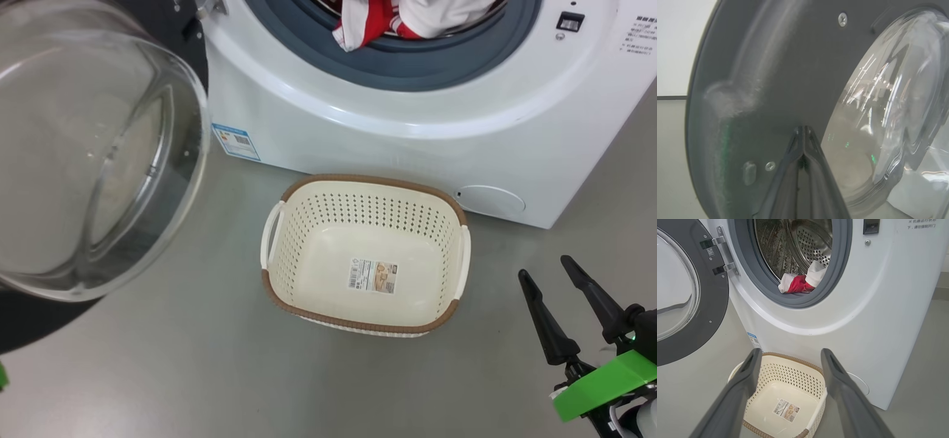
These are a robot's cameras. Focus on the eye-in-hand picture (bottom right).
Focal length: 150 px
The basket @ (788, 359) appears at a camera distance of 50.3 centimeters.
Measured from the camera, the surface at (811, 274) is 42.3 centimeters away.
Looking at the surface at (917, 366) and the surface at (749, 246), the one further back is the surface at (917, 366).
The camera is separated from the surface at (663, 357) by 40.6 centimeters.
